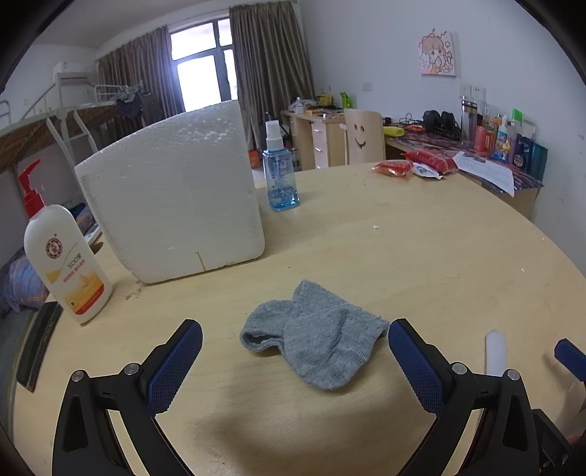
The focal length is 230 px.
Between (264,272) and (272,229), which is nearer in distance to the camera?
(264,272)

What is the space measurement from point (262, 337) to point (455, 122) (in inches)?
50.50

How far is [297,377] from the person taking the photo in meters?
0.139

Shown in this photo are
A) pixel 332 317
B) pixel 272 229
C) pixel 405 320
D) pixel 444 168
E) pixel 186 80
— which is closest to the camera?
pixel 405 320

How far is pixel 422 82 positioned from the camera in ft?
2.999

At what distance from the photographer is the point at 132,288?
0.226 m

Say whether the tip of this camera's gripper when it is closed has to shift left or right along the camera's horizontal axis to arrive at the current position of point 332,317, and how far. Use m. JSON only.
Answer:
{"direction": "right", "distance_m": 0.024}

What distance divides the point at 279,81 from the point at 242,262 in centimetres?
348.5

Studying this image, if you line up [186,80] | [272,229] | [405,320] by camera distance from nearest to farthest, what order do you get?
1. [405,320]
2. [272,229]
3. [186,80]

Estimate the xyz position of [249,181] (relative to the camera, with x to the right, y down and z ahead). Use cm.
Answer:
(-4.0, -6.5, 19.1)

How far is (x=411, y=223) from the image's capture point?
0.266 metres

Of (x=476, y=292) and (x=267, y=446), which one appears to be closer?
(x=267, y=446)

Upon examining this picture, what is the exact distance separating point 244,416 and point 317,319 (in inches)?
3.27

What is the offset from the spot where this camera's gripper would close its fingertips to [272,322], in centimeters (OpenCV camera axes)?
(-1.6, 1.4, 2.8)

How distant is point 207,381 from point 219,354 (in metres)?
0.025

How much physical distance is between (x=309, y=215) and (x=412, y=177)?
0.252m

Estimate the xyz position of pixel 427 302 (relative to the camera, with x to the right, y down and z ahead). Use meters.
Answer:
(0.116, 0.042, 0.170)

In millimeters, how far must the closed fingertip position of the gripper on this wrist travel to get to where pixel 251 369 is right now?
59

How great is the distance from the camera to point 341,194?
0.346m

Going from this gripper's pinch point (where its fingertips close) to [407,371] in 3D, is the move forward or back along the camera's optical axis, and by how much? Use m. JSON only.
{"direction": "back", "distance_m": 0.048}

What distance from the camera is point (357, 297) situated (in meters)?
0.188

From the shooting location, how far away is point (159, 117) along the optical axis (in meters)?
2.432

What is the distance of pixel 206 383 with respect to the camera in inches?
5.39

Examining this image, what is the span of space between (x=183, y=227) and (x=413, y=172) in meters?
0.431

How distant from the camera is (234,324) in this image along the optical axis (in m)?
0.178

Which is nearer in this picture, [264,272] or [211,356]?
[211,356]

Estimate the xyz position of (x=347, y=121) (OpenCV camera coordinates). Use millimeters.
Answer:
(258, -658, 950)
